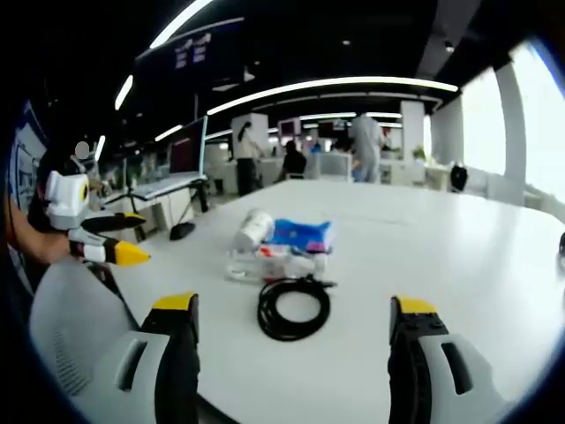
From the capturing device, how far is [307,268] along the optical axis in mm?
309

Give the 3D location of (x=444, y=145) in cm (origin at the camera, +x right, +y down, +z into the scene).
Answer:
(413.6, -187.6, 352.2)

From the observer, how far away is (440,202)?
65.4cm

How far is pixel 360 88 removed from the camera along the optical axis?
3.987 metres

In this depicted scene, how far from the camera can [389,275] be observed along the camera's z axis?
11.56 inches

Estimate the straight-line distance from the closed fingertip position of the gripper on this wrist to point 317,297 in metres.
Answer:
0.156

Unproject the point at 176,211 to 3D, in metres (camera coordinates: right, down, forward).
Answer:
(-1.261, -0.035, 1.775)

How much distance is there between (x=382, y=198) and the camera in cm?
75.2

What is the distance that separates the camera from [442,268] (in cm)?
27.5

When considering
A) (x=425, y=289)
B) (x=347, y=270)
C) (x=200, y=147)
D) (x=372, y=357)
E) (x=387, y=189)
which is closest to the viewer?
(x=372, y=357)

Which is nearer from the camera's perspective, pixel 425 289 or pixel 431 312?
pixel 431 312

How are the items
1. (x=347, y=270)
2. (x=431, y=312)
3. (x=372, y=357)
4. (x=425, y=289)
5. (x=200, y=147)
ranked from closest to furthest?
(x=431, y=312), (x=372, y=357), (x=425, y=289), (x=347, y=270), (x=200, y=147)

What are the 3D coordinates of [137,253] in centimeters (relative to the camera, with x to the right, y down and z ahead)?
(-19.3, 4.8, 17.2)

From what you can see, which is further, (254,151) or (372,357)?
(254,151)

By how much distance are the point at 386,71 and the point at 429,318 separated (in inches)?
178.63

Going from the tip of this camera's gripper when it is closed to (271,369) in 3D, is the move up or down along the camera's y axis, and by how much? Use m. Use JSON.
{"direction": "down", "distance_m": 0.117}

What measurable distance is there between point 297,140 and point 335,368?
12.203ft

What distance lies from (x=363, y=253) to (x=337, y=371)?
26.5cm

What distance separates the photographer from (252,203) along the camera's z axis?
2.589ft

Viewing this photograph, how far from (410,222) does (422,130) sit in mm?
5589

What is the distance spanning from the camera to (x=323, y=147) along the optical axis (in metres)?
3.463

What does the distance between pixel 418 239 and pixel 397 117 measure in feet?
19.688

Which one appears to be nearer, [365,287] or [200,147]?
[365,287]

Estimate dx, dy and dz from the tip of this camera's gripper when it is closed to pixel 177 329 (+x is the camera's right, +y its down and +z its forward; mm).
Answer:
(-63, -3, -65)

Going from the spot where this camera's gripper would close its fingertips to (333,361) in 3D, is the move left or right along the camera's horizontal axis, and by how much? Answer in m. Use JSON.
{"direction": "right", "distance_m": 0.036}

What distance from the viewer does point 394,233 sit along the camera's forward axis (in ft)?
1.448

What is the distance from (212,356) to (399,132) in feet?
20.572
